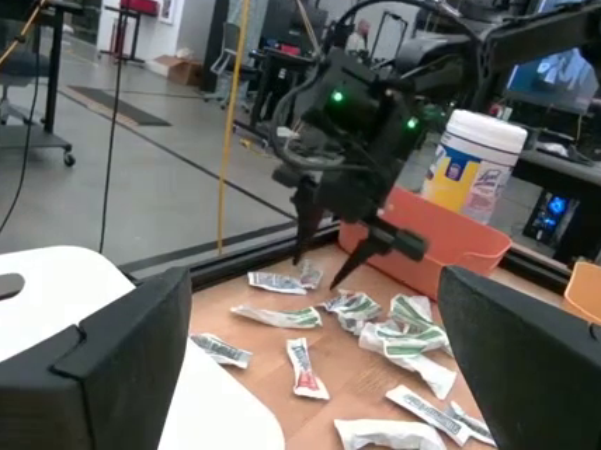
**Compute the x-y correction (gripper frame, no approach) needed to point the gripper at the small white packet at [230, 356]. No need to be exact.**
41 millimeters left, 171 millimeters down.

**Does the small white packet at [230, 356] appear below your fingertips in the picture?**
Yes.

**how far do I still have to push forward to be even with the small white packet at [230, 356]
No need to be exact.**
~185 millimeters.

